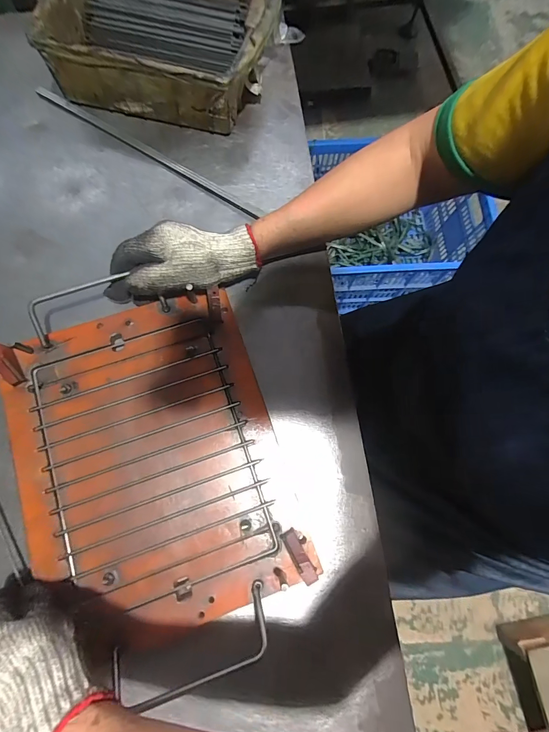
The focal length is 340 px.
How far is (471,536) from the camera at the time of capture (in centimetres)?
37.6

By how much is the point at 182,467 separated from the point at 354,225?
1.001ft

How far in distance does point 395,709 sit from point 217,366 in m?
0.353

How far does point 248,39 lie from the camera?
1.219 feet

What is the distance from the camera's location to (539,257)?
0.741 feet

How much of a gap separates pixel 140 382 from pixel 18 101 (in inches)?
16.76

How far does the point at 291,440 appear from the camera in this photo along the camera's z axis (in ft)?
1.161

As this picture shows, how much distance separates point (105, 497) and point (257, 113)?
493mm

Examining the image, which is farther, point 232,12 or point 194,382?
point 232,12

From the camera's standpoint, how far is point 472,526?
14.38 inches

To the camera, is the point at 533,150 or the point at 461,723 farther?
the point at 461,723

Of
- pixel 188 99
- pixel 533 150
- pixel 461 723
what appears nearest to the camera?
pixel 533 150

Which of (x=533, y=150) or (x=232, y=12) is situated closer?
(x=533, y=150)

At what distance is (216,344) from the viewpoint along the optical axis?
0.363m

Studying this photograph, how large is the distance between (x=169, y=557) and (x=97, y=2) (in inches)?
26.15

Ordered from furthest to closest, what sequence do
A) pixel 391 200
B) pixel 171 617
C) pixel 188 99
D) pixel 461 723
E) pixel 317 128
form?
pixel 317 128
pixel 461 723
pixel 188 99
pixel 391 200
pixel 171 617

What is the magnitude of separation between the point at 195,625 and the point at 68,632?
10.7 cm

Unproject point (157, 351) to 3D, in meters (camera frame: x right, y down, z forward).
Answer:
(-0.125, -0.016, 0.355)

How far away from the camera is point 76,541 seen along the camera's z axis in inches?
12.33

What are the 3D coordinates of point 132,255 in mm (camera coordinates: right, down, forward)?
(-139, -108, 321)

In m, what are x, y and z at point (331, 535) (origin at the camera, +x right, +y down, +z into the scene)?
(0.054, 0.166, 0.345)

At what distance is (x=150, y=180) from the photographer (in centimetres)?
40.9

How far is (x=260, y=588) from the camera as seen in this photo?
1.039ft
